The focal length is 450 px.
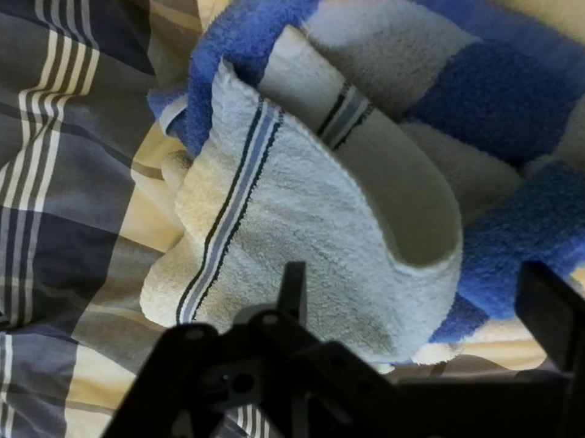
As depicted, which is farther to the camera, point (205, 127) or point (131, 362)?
point (131, 362)

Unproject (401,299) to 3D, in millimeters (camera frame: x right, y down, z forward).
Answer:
(43, 32, 171)

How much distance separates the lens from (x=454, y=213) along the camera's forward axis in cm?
16.4

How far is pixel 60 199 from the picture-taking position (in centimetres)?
39.1

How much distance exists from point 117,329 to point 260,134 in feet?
0.988

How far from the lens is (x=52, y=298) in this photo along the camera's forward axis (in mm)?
431

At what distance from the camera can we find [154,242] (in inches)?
15.79

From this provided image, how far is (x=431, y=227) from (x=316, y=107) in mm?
78

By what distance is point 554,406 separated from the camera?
8.4cm

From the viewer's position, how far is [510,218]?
0.593ft

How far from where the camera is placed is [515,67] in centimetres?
19.0

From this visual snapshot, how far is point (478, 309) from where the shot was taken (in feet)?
0.683

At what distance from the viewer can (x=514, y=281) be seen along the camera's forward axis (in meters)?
0.179

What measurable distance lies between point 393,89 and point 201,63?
10.3 cm

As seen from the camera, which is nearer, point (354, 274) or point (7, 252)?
point (354, 274)

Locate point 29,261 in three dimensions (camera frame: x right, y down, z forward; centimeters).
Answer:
(-23.1, 3.8, 41.7)

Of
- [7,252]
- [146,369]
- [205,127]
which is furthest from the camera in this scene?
[7,252]

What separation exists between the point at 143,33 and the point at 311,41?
0.190 metres

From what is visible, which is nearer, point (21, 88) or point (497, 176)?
point (497, 176)

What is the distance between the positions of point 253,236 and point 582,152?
0.170 m

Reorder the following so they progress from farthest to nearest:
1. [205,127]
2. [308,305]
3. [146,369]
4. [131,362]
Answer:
[131,362]
[205,127]
[308,305]
[146,369]

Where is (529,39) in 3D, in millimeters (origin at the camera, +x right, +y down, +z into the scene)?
(99, -75, 179)

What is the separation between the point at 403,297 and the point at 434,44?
0.106m
